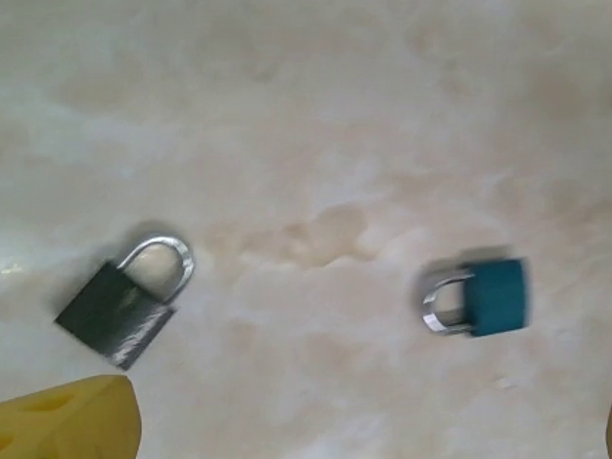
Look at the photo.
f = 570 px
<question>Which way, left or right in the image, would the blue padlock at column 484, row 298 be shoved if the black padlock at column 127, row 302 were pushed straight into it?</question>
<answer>Right.</answer>
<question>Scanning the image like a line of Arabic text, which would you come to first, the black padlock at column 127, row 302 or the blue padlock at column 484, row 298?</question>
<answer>The blue padlock.</answer>
